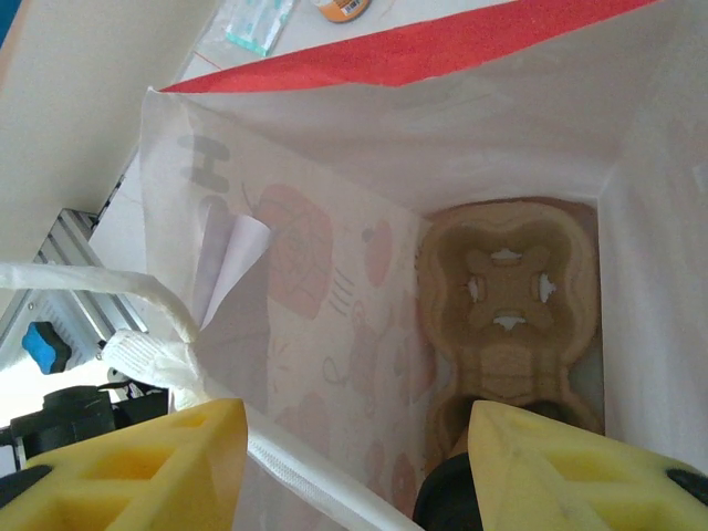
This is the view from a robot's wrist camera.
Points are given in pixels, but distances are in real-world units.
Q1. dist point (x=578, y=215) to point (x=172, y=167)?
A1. approx. 23.5 centimetres

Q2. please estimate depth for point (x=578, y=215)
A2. approx. 25.8 centimetres

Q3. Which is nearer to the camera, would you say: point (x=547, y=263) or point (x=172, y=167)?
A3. point (x=172, y=167)

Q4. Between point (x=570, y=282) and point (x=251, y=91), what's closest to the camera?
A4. point (x=251, y=91)

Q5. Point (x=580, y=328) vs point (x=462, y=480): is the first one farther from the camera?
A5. yes

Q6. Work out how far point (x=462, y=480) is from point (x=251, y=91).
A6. approx. 18.7 centimetres

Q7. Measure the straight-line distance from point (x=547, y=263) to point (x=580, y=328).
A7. approx. 5.2 centimetres

